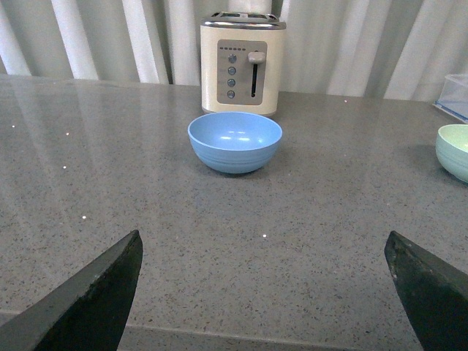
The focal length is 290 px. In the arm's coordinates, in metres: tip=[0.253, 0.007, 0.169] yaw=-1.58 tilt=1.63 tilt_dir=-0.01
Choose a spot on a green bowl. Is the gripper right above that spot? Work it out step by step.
Green bowl: pixel (453, 151)
Going straight down, the gripper lands: below the image
Error right in the image ≈ 0.304 m
Error up in the image ≈ 0.302 m
Image right, in the arm's axes = (cos(yaw), sin(yaw)) = (cos(-1.58), sin(-1.58)) = (-0.009, -1.000)
Image up, in the arm's axes = (-sin(yaw), cos(yaw)) = (1.000, -0.009)
Move = error right × image right + error up × image up = 0.304 × (-0.009, -1.000) + 0.302 × (1.000, -0.009) = (0.299, -0.307) m
New position = tip + move = (0.253, 0.007) + (0.299, -0.307) = (0.552, -0.300) m
Length of the move = √(0.299² + (-0.307)²) = 0.429 m
Lined up (within 0.02 m)? 0.429 ≥ 0.02, so no
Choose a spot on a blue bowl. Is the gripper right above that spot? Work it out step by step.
Blue bowl: pixel (235, 142)
Going straight down, the gripper lands: below the image
Error right in the image ≈ -0.003 m
Error up in the image ≈ 0.393 m
Image right, in the arm's axes = (cos(yaw), sin(yaw)) = (cos(-1.58), sin(-1.58)) = (-0.009, -1.000)
Image up, in the arm's axes = (-sin(yaw), cos(yaw)) = (1.000, -0.009)
Move = error right × image right + error up × image up = -0.003 × (-0.009, -1.000) + 0.393 × (1.000, -0.009) = (0.393, -0.001) m
New position = tip + move = (0.253, 0.007) + (0.393, -0.001) = (0.646, 0.006) m
Length of the move = √(0.393² + (-0.001)²) = 0.393 m
Lined up (within 0.02 m)? 0.393 ≥ 0.02, so no
